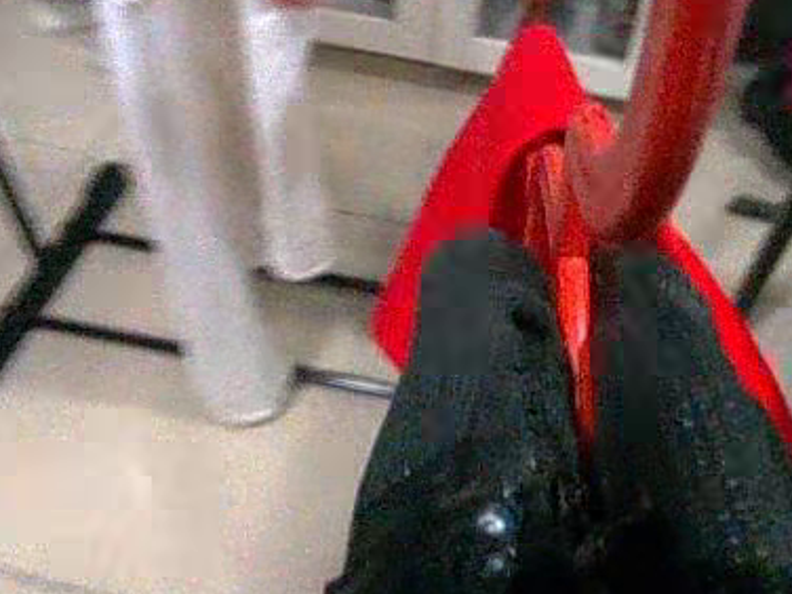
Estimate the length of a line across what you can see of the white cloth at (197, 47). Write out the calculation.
Physical size: about 13.9 cm
Opposite edges: (115, 73), (308, 13)
Size in the image = sqrt((308 - 115)^2 + (73 - 13)^2) = 202 px
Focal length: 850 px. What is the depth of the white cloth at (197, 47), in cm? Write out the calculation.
Distance from the camera = focal length * physical size / size in the image = 850 * 13.9 / 202 = 58.5 cm
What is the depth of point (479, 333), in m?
0.069
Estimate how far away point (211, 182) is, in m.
0.689
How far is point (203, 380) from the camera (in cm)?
88.4
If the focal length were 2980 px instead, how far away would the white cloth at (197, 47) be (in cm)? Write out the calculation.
Distance from the camera = focal length * physical size / size in the image = 2980 * 13.9 / 202 = 205.1 cm
